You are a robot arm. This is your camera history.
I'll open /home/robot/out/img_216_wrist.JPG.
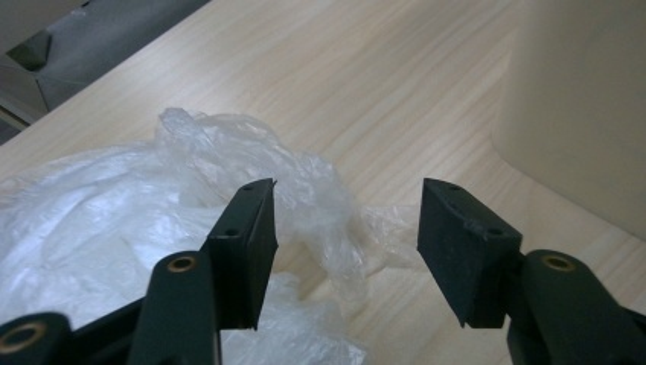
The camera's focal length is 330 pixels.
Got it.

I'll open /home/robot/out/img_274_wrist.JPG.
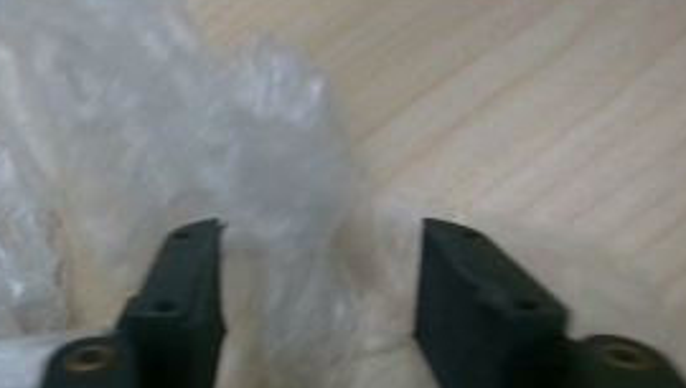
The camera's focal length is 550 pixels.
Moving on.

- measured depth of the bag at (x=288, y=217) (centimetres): 10.4
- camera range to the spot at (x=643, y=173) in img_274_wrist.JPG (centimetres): 13.0
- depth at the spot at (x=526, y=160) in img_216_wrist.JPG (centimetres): 16.2
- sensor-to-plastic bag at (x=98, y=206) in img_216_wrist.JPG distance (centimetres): 14.6
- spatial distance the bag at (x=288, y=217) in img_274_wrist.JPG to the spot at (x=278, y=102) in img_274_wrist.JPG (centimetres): 3.3
